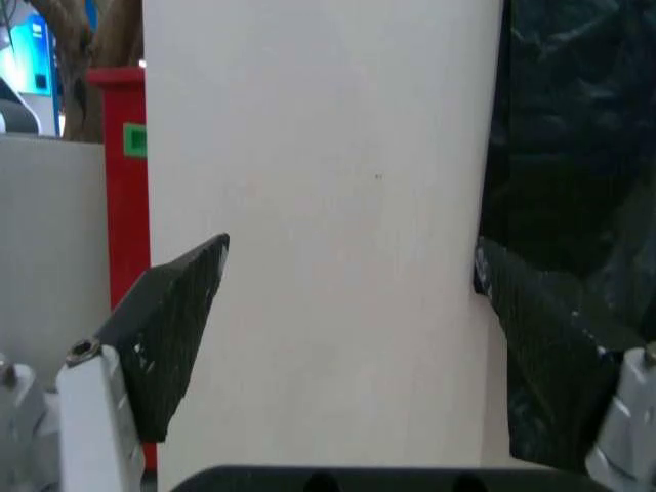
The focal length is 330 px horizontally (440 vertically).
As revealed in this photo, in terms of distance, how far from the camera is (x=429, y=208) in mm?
371

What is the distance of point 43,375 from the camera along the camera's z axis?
0.659 meters

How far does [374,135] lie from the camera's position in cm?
36.6

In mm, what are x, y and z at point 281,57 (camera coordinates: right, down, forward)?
(-48, -156, 361)

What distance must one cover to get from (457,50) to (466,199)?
0.385 feet

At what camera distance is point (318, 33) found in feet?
1.161

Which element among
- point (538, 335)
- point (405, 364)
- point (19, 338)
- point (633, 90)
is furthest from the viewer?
point (19, 338)

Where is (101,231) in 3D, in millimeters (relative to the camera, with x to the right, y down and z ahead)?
(-429, -24, 632)

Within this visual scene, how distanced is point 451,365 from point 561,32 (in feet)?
0.919

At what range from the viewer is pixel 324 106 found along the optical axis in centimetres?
36.6

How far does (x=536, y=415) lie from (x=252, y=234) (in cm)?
34.2

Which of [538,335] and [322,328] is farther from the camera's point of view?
[322,328]

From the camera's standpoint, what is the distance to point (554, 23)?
12.21 inches

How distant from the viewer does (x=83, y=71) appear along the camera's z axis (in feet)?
2.283

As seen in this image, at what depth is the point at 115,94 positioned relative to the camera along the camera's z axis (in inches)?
20.89

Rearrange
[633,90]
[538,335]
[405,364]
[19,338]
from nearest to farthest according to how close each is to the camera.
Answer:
[538,335] → [633,90] → [405,364] → [19,338]

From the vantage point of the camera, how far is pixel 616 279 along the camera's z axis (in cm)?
31.7

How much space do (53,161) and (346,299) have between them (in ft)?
1.857

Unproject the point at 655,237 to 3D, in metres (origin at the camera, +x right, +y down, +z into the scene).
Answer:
(0.305, -0.007, 0.305)

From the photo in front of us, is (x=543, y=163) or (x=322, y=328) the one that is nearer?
(x=543, y=163)

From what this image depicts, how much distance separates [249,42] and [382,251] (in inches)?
8.99

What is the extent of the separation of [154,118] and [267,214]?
0.157 metres
